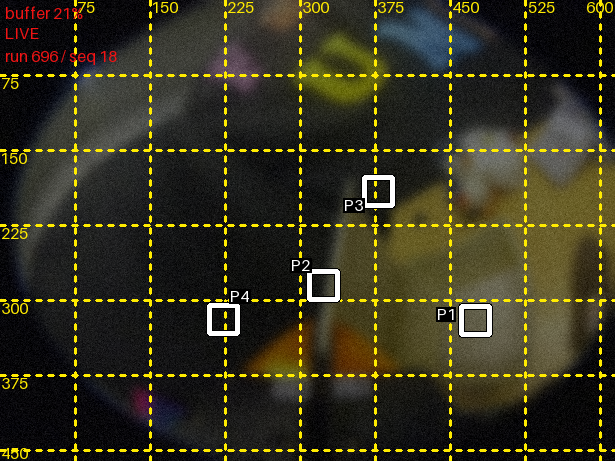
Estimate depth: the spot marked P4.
69.6 centimeters
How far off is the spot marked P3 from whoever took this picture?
90.1 centimeters
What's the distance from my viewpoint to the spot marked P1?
26.1 centimeters
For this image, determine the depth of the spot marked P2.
94.9 centimeters
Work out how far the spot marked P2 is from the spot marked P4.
48.4 centimeters
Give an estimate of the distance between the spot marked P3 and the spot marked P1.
75.4 centimeters
